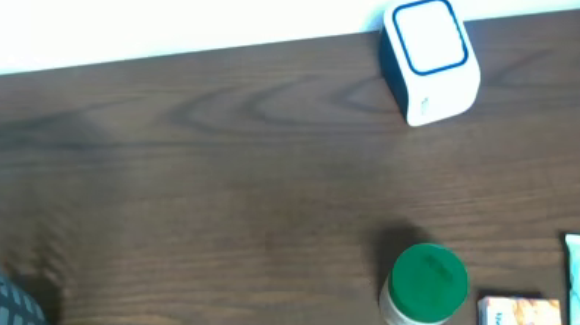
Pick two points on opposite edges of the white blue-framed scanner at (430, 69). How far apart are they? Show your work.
Actual size ≈ 13.6 cm
Endpoints: (408, 1), (446, 116)
Size in pixels = sqrt((446 - 408)^2 + (116 - 1)^2) = 121 px
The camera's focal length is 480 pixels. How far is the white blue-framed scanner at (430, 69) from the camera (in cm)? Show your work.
Distance = focal length * actual size / size in pixels = 480 * 13.6 / 121 = 54.0 cm
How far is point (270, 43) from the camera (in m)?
0.624
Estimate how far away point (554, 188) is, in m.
0.539
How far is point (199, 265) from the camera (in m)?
0.499
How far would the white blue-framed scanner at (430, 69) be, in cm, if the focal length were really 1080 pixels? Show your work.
Distance = focal length * actual size / size in pixels = 1080 * 13.6 / 121 = 121.4 cm
